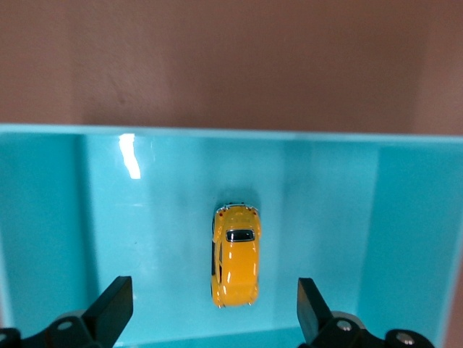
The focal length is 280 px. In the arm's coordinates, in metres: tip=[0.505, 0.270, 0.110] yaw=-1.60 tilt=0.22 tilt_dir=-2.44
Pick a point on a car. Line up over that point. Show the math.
Car: at (235, 256)
Spot straight below the gripper: (205, 211)
Gap right in the image: about 0.024 m
Gap up in the image: about -0.027 m
Image right, in the arm's axes = (cos(yaw), sin(yaw)) = (cos(-1.60), sin(-1.60)) = (-0.029, -1.000)
Image up, in the arm's axes = (-sin(yaw), cos(yaw)) = (1.000, -0.029)
Move = gap right * image right + gap up * image up = 0.024 * (-0.029, -1.000) + (-0.027) * (1.000, -0.029) = (-0.028, -0.023) m
New position = tip + move = (0.505, 0.270) + (-0.028, -0.023) = (0.477, 0.247) m
Distance to move = sqrt((-0.028)^2 + (-0.023)^2) = 0.036 m
Lined up before moving (within 0.02 m)? 0.036 >= 0.02, so no
